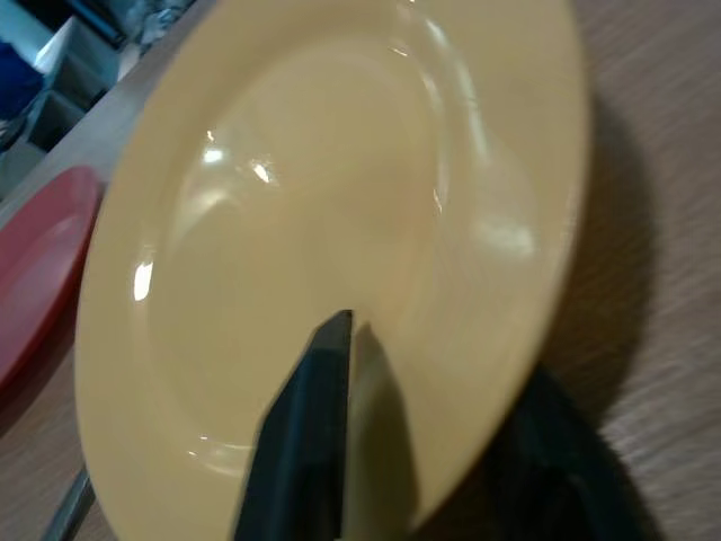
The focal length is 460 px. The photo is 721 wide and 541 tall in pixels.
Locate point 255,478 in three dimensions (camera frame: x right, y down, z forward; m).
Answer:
(-0.015, 0.031, 0.068)

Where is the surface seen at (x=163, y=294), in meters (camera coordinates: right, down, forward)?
(-0.077, 0.012, 0.182)

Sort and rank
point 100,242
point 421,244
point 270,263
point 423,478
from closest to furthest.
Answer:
point 423,478
point 421,244
point 270,263
point 100,242

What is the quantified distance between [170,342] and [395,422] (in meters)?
0.11

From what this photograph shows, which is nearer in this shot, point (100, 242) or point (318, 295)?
point (318, 295)

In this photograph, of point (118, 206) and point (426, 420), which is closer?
point (426, 420)

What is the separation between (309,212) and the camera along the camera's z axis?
139 millimetres

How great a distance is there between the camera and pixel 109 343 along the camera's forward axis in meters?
0.18

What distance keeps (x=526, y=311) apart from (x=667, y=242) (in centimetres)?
3.9

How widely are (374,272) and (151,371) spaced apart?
100mm

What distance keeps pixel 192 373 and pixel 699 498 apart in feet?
0.45

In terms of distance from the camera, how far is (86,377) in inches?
6.84

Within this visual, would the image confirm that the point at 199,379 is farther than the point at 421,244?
Yes

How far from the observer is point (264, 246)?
15.1 cm

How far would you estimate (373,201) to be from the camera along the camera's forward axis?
12.4 cm

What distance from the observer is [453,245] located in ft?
0.31

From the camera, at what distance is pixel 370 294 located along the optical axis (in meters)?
0.11

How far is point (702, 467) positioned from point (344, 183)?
0.10 metres

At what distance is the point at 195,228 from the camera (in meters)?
0.18

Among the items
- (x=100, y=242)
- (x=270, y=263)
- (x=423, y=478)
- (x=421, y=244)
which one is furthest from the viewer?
(x=100, y=242)

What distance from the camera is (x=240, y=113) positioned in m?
0.18

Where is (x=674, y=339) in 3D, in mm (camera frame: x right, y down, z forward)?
(56, 13, 82)

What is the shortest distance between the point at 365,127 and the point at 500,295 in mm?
75
